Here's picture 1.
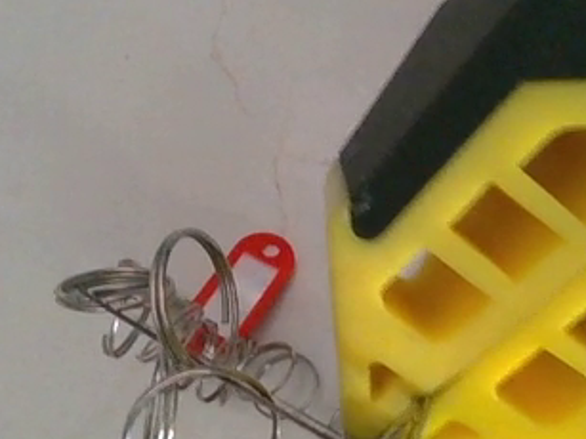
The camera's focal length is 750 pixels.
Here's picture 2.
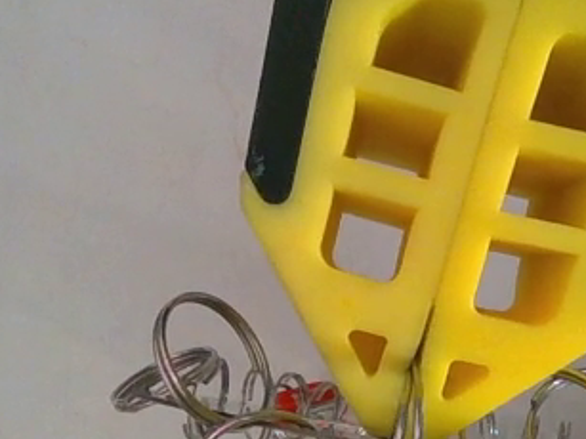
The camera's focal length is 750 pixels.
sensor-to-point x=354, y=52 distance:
8 centimeters
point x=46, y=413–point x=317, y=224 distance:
28 centimeters
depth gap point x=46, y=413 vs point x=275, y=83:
24 centimeters
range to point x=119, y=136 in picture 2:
36 centimeters
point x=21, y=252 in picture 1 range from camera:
28 centimeters
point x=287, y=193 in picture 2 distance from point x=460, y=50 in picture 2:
3 centimeters
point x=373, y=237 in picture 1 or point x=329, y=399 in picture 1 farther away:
point x=329, y=399 in picture 1
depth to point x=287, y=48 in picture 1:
29 centimeters
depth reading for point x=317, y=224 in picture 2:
9 centimeters
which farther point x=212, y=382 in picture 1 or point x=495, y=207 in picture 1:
point x=212, y=382 in picture 1
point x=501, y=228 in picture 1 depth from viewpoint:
9 centimeters
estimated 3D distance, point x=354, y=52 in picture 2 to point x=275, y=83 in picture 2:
1 centimeter
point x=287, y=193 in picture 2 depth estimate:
9 centimeters
